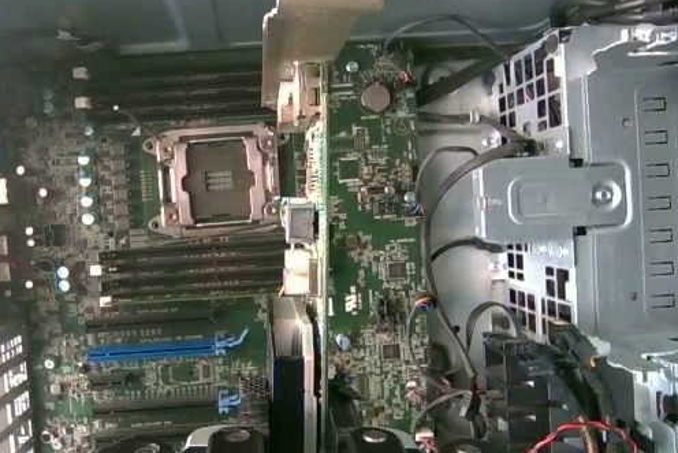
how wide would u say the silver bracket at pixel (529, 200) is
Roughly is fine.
2 in.
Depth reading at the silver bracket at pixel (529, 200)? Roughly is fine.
12 in.
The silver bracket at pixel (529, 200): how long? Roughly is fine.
3 in.
